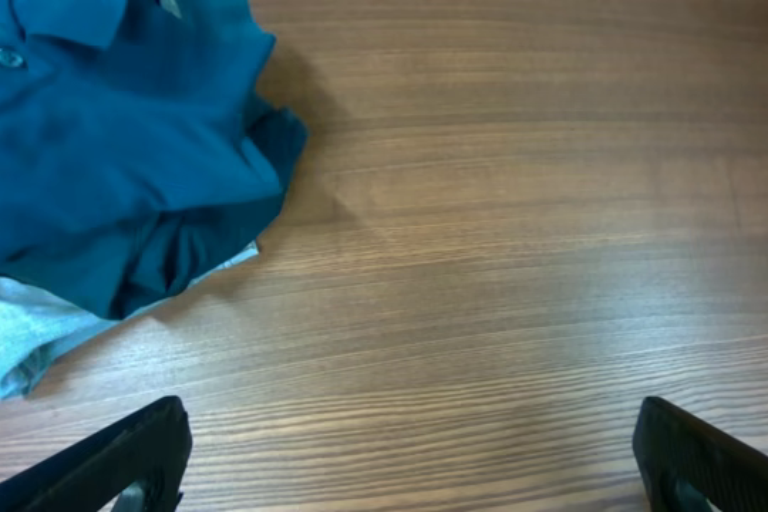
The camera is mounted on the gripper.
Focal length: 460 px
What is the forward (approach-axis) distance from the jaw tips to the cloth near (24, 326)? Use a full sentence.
Along where the gripper points, the separation between its tips and the cloth near (24, 326) is 8.9 inches.
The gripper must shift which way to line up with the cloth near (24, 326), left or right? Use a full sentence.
For alignment with the cloth near (24, 326), the direction of travel is left.
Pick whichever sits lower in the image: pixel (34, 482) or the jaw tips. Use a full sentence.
Pixel (34, 482) is lower in the image.
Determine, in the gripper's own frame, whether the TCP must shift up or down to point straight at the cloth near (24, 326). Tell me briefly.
You'd move down.
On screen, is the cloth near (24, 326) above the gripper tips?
Yes.
